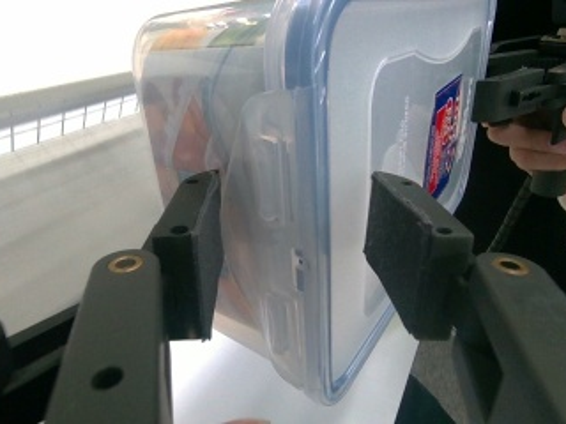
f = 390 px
Given the container @ x=338, y=159 and pixel x=499, y=272, the farther one from the lens is the container @ x=338, y=159.
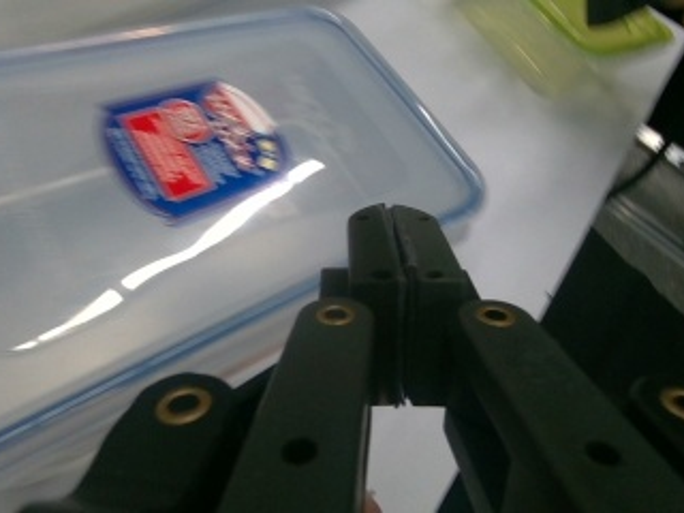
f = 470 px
Given pixel x=541, y=142 and pixel x=172, y=225, the farther one from the lens is pixel x=541, y=142.
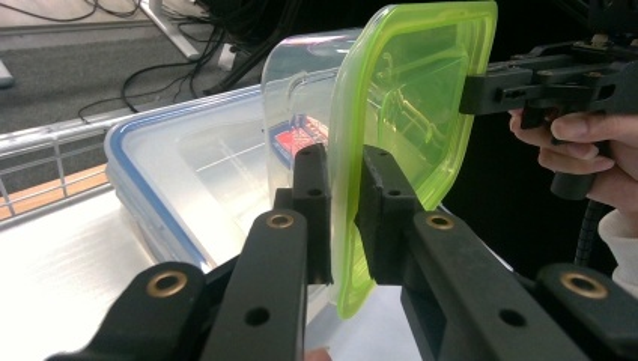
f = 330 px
Given the green lid @ x=410, y=113 and pixel x=221, y=75, the farther one from the lens is pixel x=221, y=75.
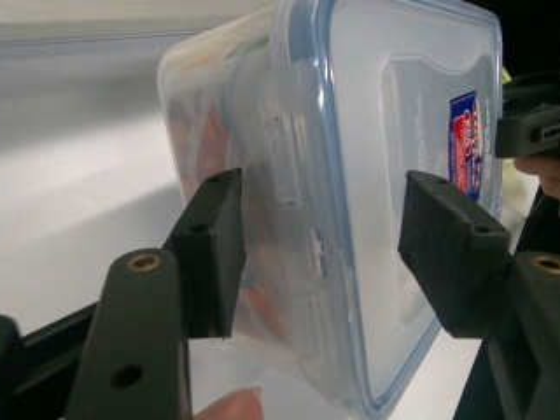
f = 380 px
Given the lid @ x=405, y=132 and pixel x=357, y=219, the farther one from the lens is the lid @ x=405, y=132.
